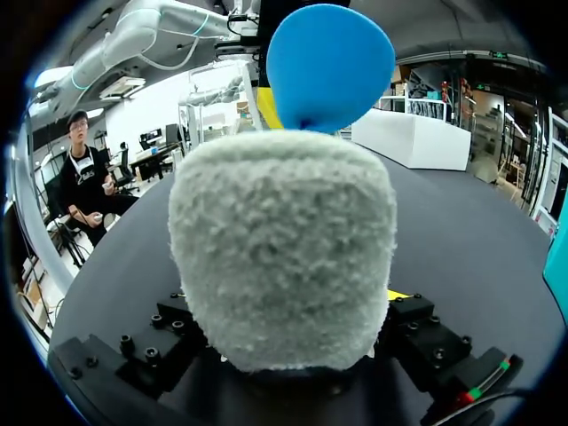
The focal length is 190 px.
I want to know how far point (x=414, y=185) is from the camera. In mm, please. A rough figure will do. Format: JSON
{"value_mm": 311}
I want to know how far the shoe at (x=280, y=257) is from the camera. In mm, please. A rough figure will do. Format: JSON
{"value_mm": 40}
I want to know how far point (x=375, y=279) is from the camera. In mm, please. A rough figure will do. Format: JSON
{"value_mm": 47}
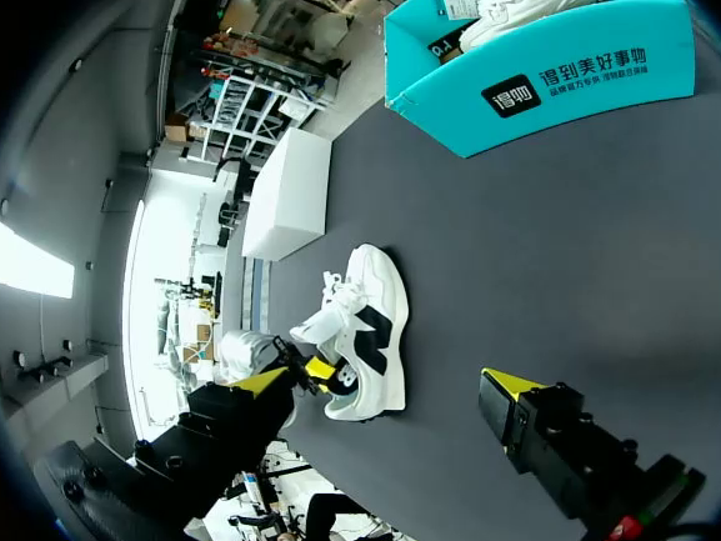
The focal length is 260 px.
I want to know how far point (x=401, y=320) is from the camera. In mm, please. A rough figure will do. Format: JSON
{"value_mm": 395}
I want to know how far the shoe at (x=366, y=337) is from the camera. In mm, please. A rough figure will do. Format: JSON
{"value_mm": 375}
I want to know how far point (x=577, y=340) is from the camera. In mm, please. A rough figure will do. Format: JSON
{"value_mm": 198}
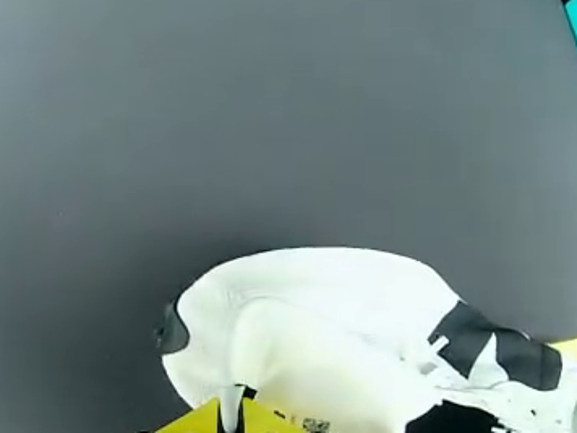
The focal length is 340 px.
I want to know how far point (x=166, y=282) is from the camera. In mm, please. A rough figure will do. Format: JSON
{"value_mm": 167}
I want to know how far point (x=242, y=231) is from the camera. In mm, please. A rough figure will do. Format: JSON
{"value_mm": 177}
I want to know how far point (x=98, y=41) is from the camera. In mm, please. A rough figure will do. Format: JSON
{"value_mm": 174}
